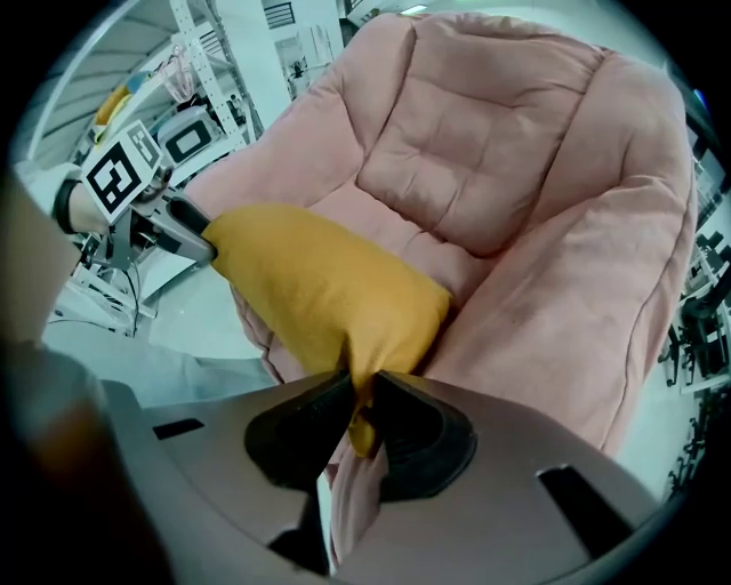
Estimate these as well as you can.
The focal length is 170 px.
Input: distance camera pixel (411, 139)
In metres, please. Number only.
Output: 0.280
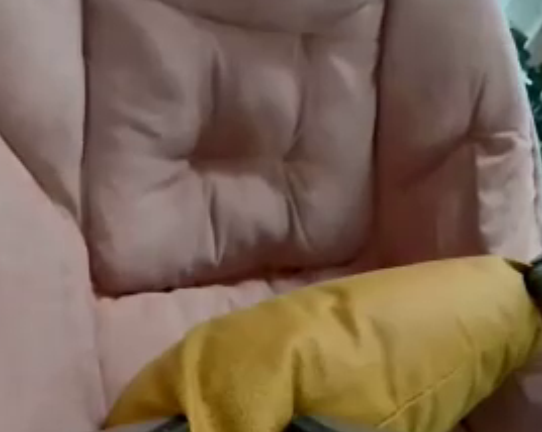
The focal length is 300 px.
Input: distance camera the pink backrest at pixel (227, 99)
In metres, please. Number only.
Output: 0.312
